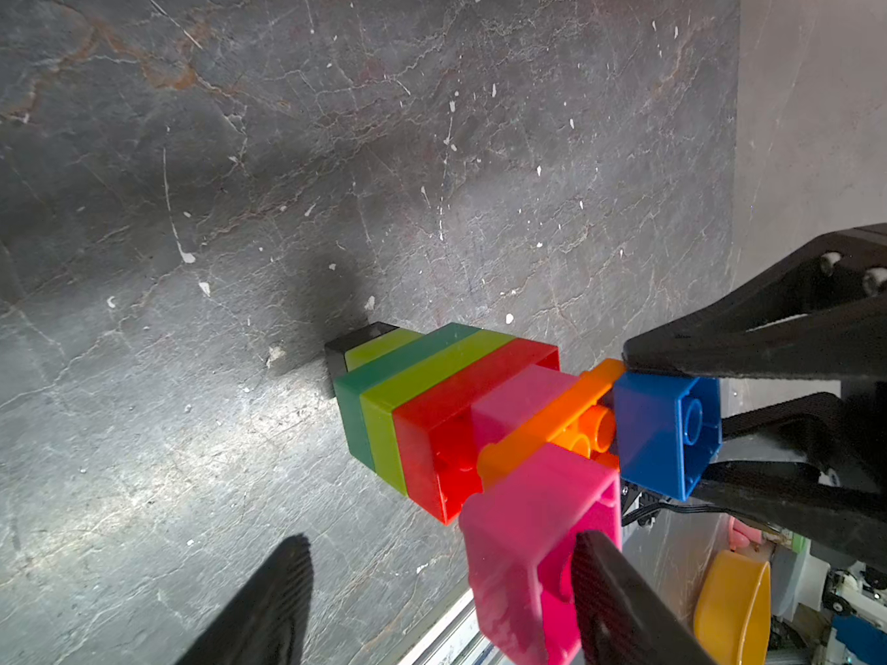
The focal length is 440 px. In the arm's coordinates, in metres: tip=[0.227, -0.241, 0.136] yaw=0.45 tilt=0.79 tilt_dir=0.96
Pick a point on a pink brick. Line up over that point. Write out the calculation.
Pink brick: at (535, 571)
Where the gripper would land: (442, 565)
Error right in the image ~ 0.005 m
Error up in the image ~ 0.006 m
Image right, in the arm's axes = (cos(yaw), sin(yaw)) = (cos(0.45), sin(0.45)) = (0.900, 0.435)
Image up, in the arm's axes = (-sin(yaw), cos(yaw)) = (-0.435, 0.900)
Move = error right * image right + error up * image up = 0.005 * (0.900, 0.435) + 0.006 * (-0.435, 0.900) = (0.002, 0.008) m
New position = tip + move = (0.227, -0.241) + (0.002, 0.008) = (0.229, -0.233) m
Distance to move = sqrt(0.002**2 + 0.008**2) = 0.008 m
Lined up before the move (within 0.02 m)? 0.008 < 0.02, so yes
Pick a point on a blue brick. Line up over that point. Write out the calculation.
Blue brick: at (663, 436)
Where the gripper would land: (442, 565)
Error right in the image ~ 0.064 m
Error up in the image ~ 0.016 m
Image right, in the arm's axes = (cos(yaw), sin(yaw)) = (cos(0.45), sin(0.45)) = (0.900, 0.435)
Image up, in the arm's axes = (-sin(yaw), cos(yaw)) = (-0.435, 0.900)
Move = error right * image right + error up * image up = 0.064 * (0.900, 0.435) + 0.016 * (-0.435, 0.900) = (0.051, 0.042) m
New position = tip + move = (0.227, -0.241) + (0.051, 0.042) = (0.278, -0.199) m
Distance to move = sqrt(0.051**2 + 0.042**2) = 0.066 m
Lined up before the move (within 0.02 m)? 0.066 >= 0.02, so no
